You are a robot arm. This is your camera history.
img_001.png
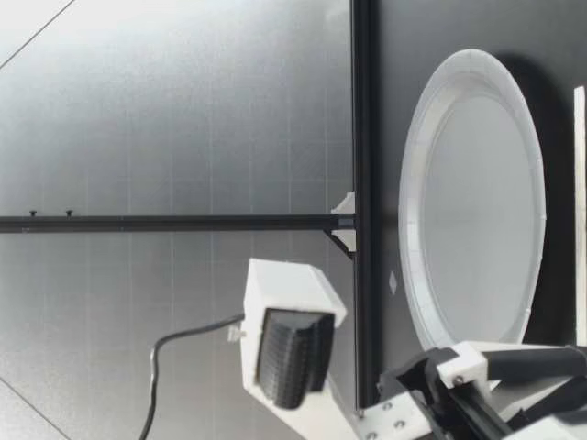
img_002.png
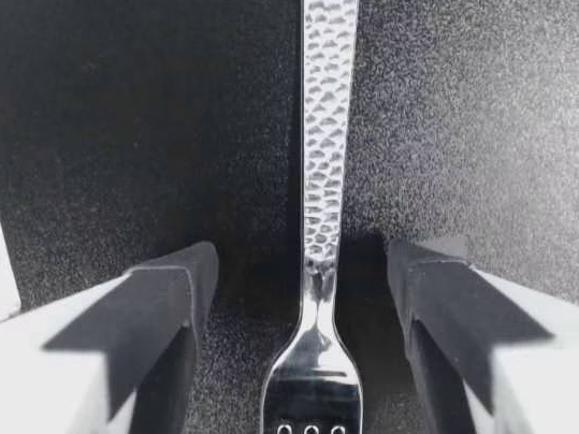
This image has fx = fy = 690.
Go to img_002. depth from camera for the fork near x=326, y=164 Approx. 15.7 cm.
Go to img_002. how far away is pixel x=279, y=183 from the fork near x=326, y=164 Approx. 1.2 cm.
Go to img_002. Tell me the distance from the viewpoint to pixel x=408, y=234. Approx. 16.5 cm.
